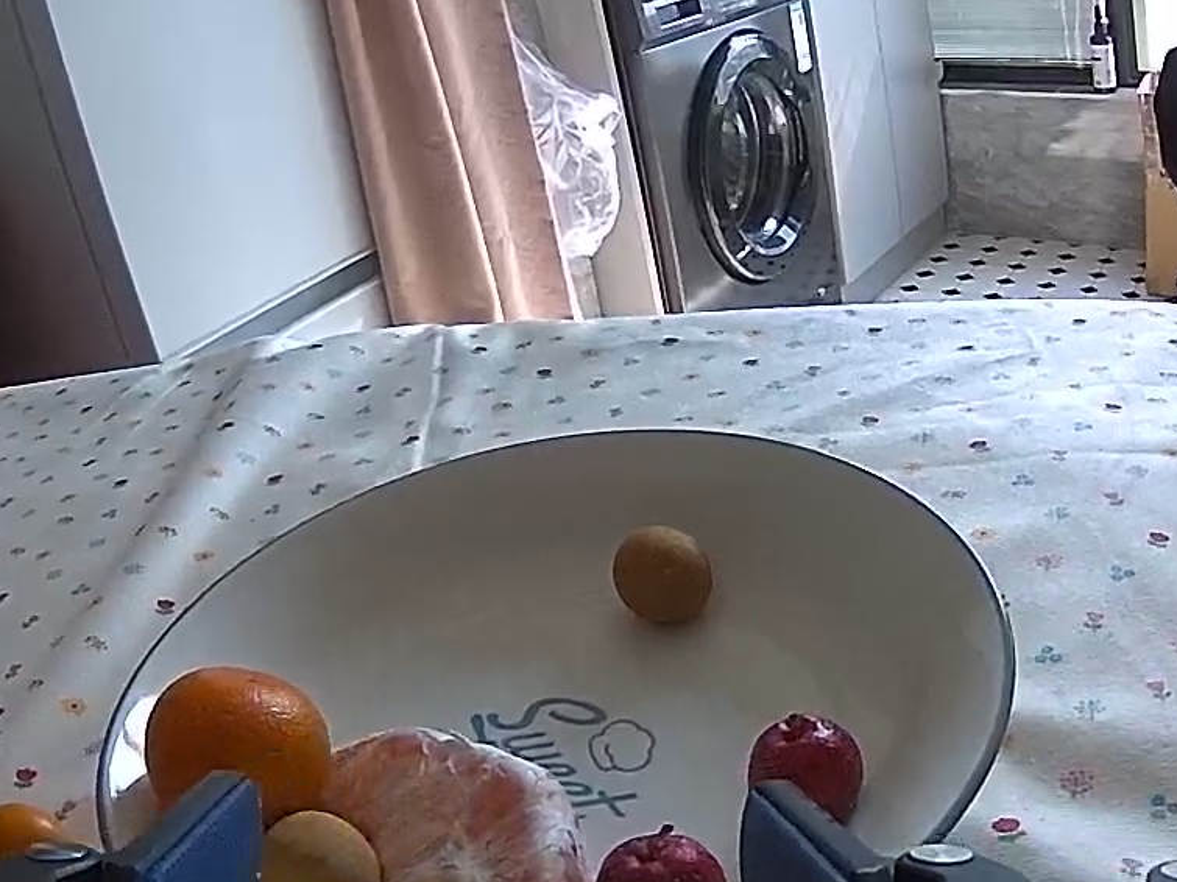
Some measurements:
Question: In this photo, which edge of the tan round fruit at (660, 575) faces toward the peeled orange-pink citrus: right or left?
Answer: left

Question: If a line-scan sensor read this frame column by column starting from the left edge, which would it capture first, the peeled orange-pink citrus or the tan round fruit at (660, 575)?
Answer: the peeled orange-pink citrus

